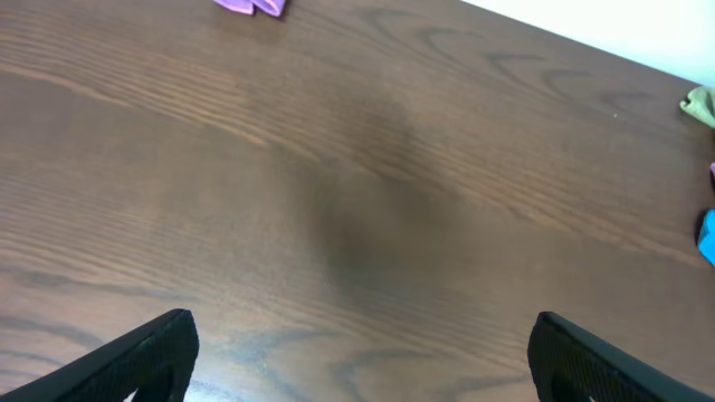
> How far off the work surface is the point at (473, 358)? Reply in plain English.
It's 0 millimetres up.
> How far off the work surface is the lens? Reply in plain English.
The camera is at 386 millimetres.
